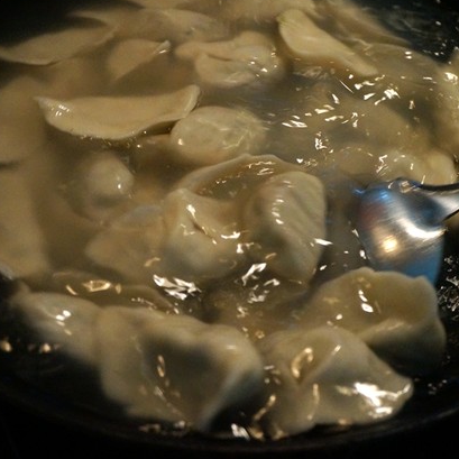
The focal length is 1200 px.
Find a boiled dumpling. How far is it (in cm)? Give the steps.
Pixel: (175, 366)
Edges: (99, 347), (262, 386)
Apparent size = √((262 - 99)² + (386 - 347)²) = 168 px
True size ≈ 6.5 cm
Distance = focal length × true size / apparent size = 1200 × 6.5 / 168 = 46.4 cm
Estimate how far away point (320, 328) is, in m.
0.486
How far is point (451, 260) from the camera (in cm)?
53.0
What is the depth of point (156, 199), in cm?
53.1
